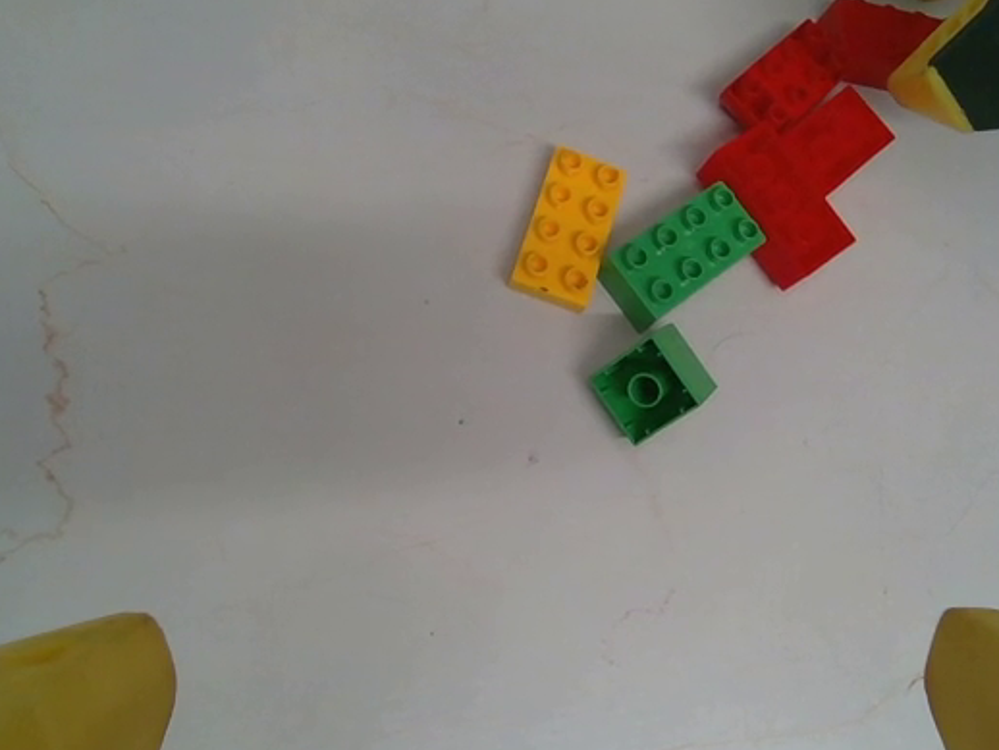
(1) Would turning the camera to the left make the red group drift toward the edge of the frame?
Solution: yes
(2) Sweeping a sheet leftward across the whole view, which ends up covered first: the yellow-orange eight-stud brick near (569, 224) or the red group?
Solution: the red group
